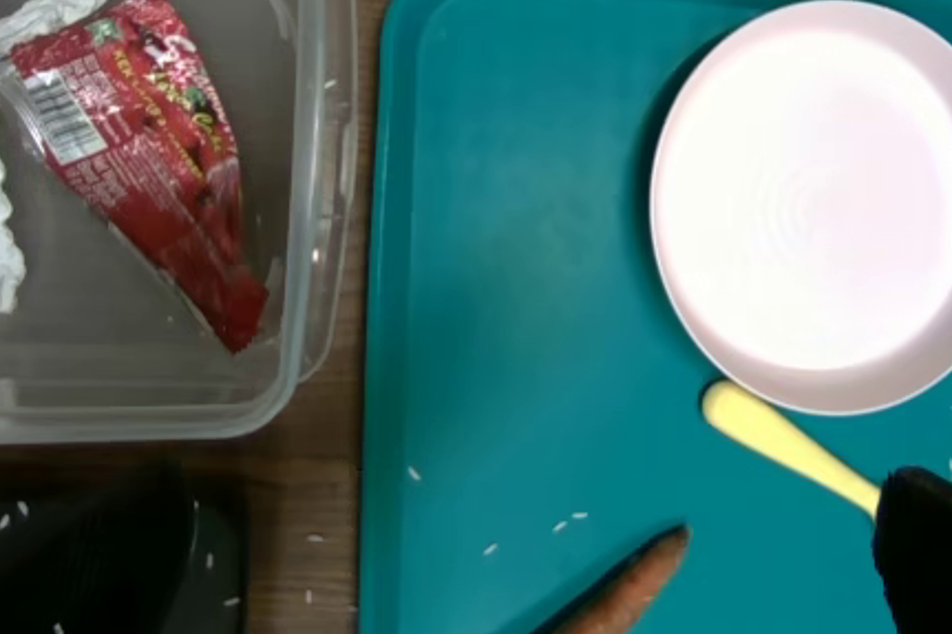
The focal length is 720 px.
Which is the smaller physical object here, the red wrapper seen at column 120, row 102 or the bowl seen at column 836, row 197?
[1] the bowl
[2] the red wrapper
2
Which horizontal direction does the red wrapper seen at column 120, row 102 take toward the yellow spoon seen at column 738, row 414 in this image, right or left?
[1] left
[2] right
2
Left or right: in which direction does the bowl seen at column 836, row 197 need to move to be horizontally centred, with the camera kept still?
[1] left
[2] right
1
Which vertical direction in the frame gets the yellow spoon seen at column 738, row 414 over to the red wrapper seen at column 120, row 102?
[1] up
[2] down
1
